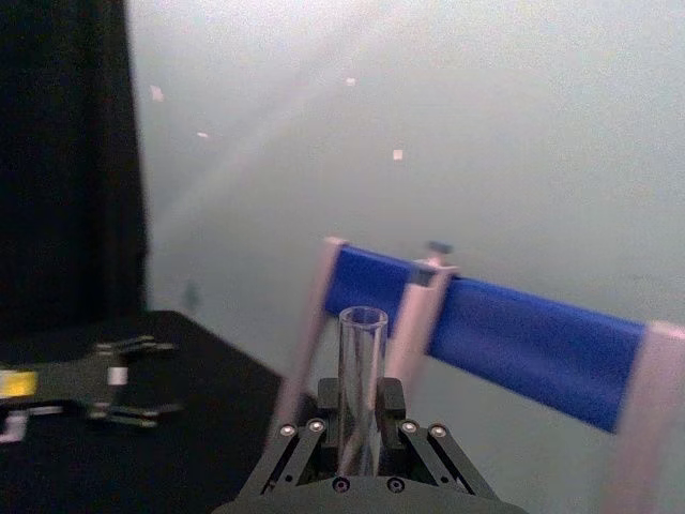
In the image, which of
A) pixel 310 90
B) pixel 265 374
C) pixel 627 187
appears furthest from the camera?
pixel 265 374

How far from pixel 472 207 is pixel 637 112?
0.15 meters

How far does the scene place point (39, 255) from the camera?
34.51 inches

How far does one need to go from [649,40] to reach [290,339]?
55.1 centimetres

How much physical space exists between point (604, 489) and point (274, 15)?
65.2cm

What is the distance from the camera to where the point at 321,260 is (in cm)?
42.5

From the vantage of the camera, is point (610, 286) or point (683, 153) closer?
point (683, 153)

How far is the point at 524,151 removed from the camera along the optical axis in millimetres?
389

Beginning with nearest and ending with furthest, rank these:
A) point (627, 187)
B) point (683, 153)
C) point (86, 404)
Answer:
point (683, 153), point (627, 187), point (86, 404)

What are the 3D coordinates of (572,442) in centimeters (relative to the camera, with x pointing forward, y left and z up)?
(39.1, -21.7, -17.4)

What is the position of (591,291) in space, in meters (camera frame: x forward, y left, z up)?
(0.364, -0.219, -0.030)

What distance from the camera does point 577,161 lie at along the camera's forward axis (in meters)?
0.36

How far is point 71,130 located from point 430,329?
2.945 ft

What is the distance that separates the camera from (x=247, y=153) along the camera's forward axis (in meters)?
0.68

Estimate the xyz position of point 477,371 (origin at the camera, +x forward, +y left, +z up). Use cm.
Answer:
(31.0, -10.2, -8.4)

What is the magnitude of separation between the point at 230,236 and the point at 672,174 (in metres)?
0.62

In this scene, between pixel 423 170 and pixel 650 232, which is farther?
pixel 423 170

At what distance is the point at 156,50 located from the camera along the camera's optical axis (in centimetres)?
84.7

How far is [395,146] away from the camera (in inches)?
19.16

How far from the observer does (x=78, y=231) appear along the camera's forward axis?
921mm

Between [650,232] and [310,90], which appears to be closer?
[650,232]

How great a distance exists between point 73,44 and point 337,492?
104.9cm

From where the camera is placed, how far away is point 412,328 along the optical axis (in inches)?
12.58
